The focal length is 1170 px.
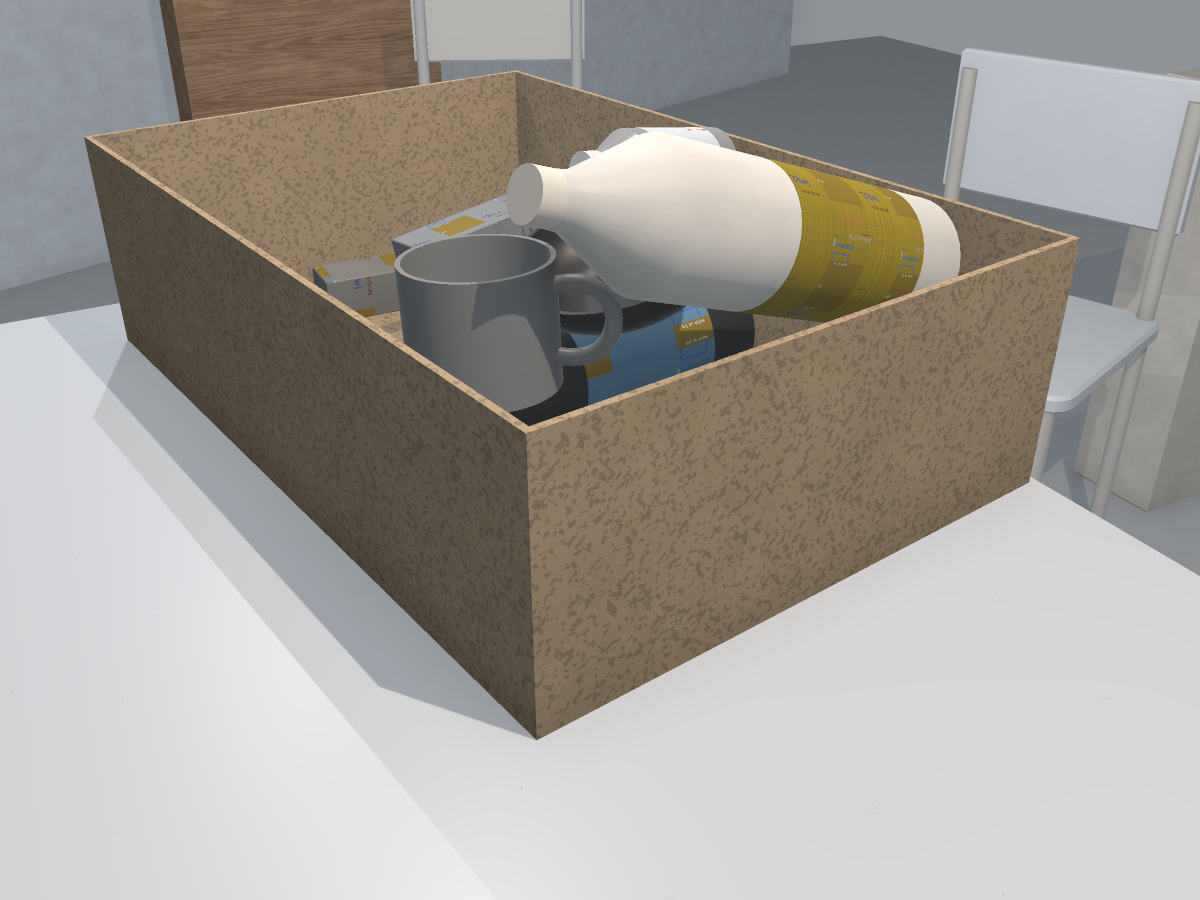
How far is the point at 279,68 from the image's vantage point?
322.6 centimetres

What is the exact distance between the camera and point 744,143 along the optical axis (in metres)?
0.89

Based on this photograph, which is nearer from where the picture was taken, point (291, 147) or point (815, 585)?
point (815, 585)

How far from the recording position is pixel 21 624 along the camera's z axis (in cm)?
65.0

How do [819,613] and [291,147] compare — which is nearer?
[819,613]

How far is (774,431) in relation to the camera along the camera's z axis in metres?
0.59

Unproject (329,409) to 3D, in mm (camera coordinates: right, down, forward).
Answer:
(-152, -23, 659)

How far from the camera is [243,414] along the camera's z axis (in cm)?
79.0

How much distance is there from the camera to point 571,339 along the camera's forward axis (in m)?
0.79

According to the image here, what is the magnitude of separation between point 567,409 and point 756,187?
0.23m

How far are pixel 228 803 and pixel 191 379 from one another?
41.5 cm

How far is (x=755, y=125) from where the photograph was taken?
496.0cm

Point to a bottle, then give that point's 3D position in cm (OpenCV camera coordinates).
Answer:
[736, 229], at (7.1, -11.4, 60.6)

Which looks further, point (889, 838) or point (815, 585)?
point (815, 585)

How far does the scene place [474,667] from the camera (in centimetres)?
60.5

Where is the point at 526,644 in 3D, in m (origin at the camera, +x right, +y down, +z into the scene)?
(-0.034, 0.091, 0.548)

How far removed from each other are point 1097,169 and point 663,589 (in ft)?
5.48

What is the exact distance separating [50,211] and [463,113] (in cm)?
271.1
